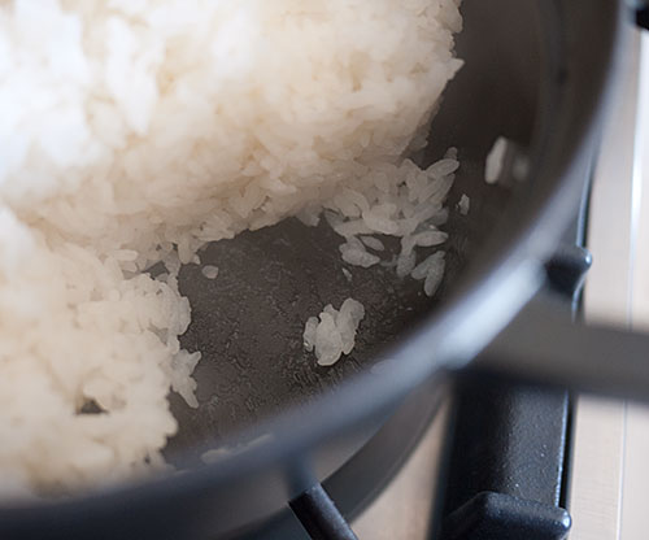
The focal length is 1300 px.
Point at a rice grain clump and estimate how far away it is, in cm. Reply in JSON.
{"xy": [396, 216], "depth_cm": 30.6}
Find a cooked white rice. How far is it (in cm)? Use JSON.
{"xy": [334, 331], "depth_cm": 29.4}
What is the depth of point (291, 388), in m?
0.291
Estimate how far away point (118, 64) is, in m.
0.286
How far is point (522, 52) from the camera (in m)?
0.259
